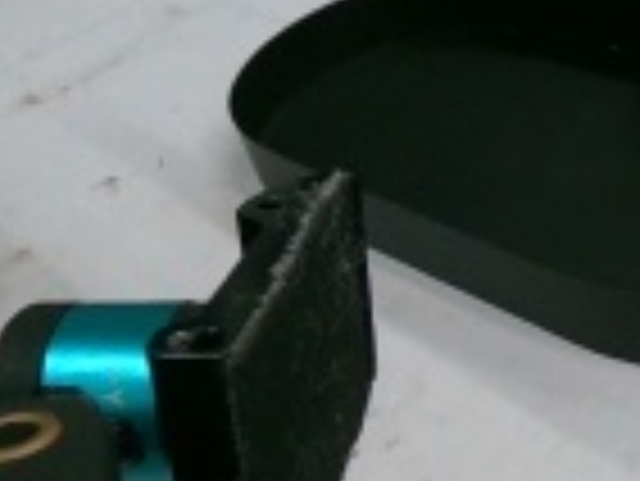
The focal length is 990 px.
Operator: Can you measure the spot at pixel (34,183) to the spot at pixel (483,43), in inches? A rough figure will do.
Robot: That's roughly 8 in.
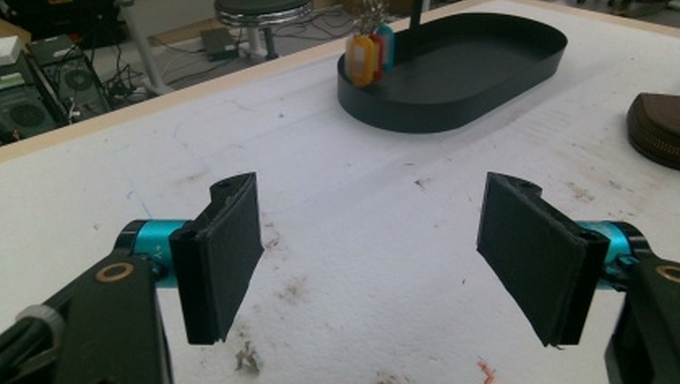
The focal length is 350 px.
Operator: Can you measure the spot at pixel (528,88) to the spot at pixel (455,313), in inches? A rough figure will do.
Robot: That's roughly 11 in.
